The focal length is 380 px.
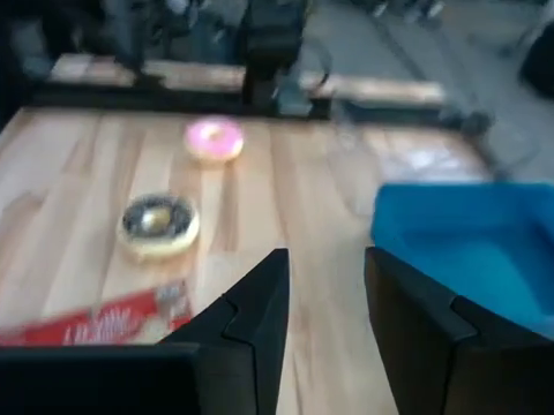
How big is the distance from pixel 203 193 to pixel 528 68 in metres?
3.589

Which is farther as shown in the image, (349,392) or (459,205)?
(459,205)

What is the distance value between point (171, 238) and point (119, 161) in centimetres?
18.2

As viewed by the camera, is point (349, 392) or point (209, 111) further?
point (209, 111)

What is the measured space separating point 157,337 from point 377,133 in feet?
1.570

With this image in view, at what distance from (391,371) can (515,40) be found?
499.9cm

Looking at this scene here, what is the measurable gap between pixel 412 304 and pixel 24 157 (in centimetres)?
55.8

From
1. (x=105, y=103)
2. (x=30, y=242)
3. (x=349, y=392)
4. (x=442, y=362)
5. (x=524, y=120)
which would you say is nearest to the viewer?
(x=442, y=362)

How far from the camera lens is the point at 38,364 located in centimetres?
3.5

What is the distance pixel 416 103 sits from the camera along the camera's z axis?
2.314ft

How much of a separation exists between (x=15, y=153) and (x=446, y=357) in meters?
0.579

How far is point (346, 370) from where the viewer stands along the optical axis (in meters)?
0.334

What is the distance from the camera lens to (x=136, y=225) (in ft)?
1.300

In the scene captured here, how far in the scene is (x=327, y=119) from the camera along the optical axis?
0.644 m

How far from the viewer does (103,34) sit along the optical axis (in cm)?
51.5

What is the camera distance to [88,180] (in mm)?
479

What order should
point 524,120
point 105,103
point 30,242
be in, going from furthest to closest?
point 524,120 → point 105,103 → point 30,242

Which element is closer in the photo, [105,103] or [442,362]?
[442,362]

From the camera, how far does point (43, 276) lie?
1.230 ft

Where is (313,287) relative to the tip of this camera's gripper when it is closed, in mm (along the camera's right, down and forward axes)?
(22, 67, 288)

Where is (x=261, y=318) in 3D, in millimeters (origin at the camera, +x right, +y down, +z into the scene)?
(-3, 19, 66)

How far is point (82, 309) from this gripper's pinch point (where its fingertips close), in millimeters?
303

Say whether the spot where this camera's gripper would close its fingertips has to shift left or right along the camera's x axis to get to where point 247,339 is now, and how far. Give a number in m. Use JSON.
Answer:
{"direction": "left", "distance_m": 0.022}

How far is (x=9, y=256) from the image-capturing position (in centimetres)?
38.7

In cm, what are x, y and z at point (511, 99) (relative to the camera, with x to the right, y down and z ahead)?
(183.7, -84.4, 279.6)

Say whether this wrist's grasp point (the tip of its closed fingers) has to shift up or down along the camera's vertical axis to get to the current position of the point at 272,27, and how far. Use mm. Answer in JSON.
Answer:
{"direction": "up", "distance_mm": 274}

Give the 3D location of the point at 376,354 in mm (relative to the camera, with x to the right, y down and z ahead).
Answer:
(94, 138, 348)
